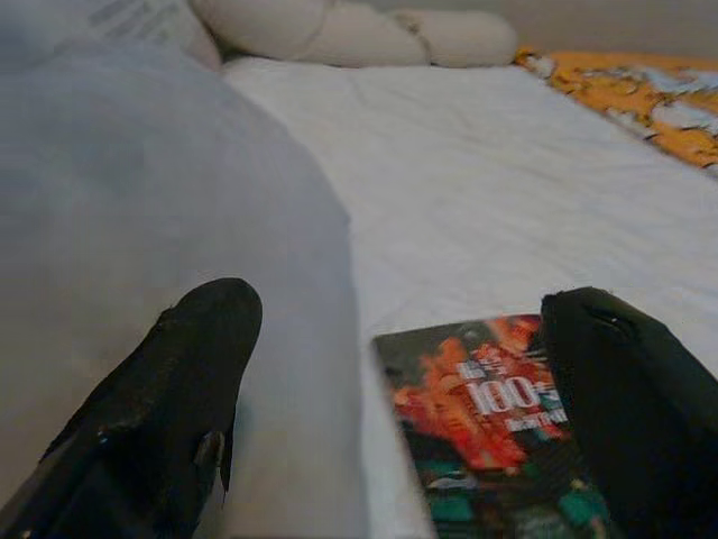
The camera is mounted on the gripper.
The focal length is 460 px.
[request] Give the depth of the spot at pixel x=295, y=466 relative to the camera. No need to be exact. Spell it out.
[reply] thirteen centimetres
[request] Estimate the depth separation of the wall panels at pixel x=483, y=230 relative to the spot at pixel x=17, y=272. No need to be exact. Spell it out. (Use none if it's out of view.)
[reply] none
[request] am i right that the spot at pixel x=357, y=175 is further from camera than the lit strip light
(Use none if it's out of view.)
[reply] none
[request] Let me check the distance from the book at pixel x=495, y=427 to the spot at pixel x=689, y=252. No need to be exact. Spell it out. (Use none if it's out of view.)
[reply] thirty-six centimetres
